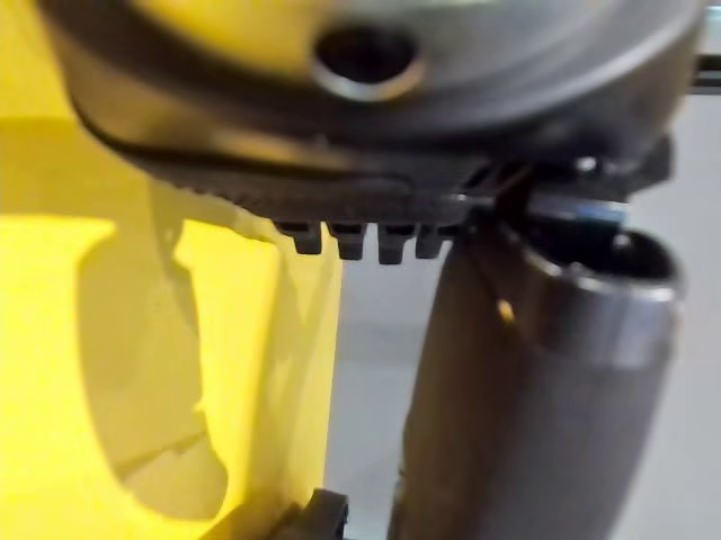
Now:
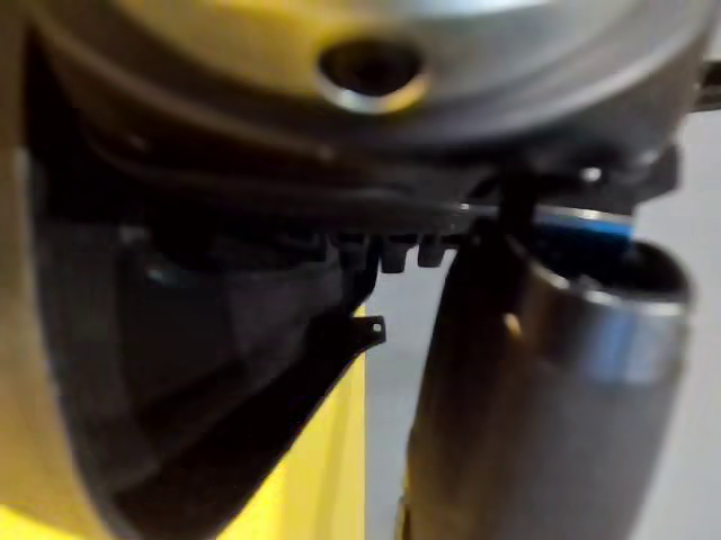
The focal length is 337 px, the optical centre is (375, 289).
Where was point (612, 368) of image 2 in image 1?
moved
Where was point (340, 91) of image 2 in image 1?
moved
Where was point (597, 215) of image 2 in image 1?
moved
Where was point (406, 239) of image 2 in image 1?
on the gripper
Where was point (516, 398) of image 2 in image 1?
on the gripper
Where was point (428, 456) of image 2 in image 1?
on the gripper
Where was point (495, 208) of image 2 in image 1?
on the gripper
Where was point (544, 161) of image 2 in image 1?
on the gripper
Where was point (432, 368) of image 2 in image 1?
on the gripper
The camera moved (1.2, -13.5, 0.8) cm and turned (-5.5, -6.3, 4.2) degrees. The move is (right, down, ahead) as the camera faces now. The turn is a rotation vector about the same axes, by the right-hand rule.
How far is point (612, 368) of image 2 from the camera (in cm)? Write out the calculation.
Same point in image 1: it moved, so can't triangulate
Depth by eye ~ 4.8 cm
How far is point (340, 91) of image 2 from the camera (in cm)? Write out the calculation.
Same point in image 1: it moved, so can't triangulate
Depth by eye ~ 4.4 cm
